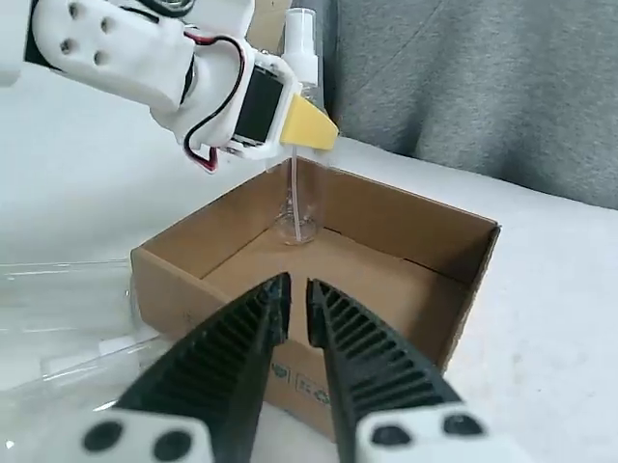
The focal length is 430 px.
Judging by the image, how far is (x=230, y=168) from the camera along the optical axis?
0.418m

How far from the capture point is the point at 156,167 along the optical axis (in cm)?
40.6

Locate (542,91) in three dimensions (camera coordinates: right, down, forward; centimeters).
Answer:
(19.2, -12.1, 37.7)

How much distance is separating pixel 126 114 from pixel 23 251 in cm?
24.9

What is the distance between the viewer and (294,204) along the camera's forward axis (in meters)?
0.326

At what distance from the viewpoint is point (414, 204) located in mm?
289

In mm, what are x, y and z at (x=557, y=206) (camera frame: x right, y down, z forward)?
(222, -23, 407)

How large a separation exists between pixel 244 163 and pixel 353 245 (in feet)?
0.528

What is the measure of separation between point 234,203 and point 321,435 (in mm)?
151

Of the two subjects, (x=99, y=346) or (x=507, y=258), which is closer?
(x=99, y=346)

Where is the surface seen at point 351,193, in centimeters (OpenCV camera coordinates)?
(2.3, -2.7, 30.9)

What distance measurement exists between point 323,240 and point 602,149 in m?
0.259

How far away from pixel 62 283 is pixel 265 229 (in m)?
0.137

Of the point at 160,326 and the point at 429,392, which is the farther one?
the point at 160,326

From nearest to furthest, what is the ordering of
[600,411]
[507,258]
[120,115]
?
[600,411], [507,258], [120,115]

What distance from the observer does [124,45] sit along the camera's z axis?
0.498 ft

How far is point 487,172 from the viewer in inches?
17.34

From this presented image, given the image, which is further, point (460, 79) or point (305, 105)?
point (460, 79)

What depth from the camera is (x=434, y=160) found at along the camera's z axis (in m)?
0.447

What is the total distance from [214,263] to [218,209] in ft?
0.128

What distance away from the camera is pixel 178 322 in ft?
0.755

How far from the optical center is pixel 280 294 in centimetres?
12.8

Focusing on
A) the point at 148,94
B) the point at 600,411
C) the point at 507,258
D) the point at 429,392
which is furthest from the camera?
the point at 507,258
